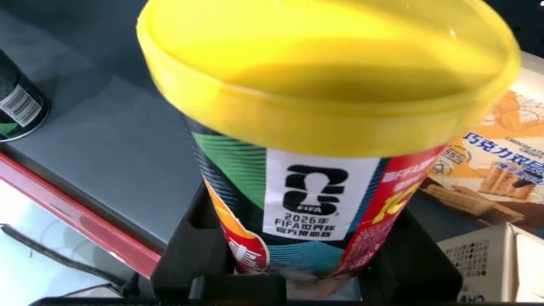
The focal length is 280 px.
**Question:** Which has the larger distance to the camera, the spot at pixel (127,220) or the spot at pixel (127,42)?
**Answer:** The spot at pixel (127,42)

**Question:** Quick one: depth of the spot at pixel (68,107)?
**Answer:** Roughly 0.301 m

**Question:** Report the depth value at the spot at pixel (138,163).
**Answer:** Roughly 0.279 m

